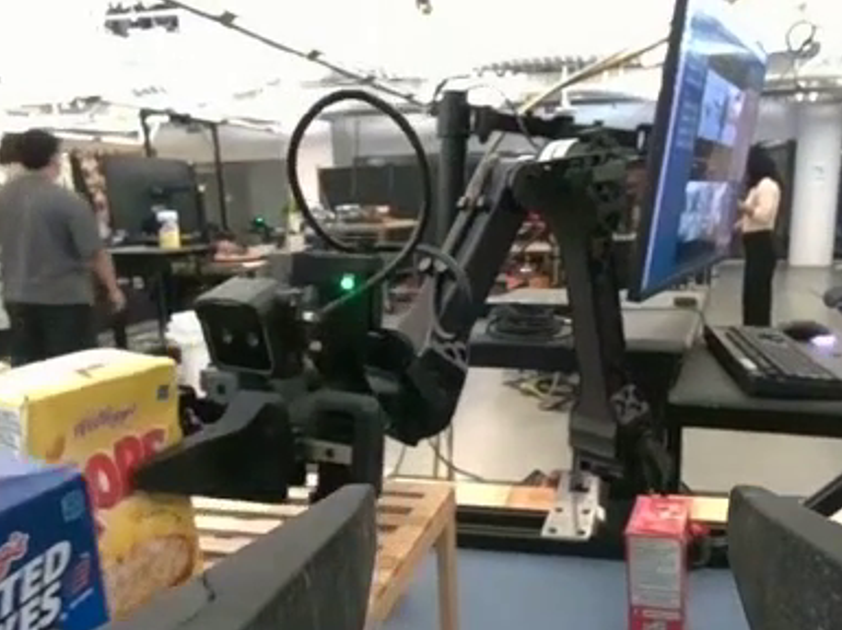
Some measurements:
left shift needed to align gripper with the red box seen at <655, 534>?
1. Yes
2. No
2
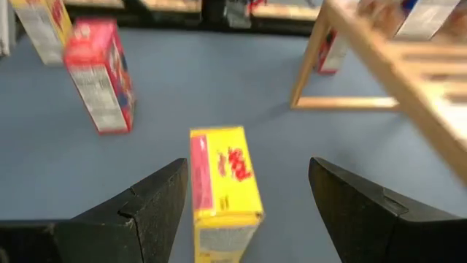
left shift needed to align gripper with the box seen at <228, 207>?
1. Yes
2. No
1
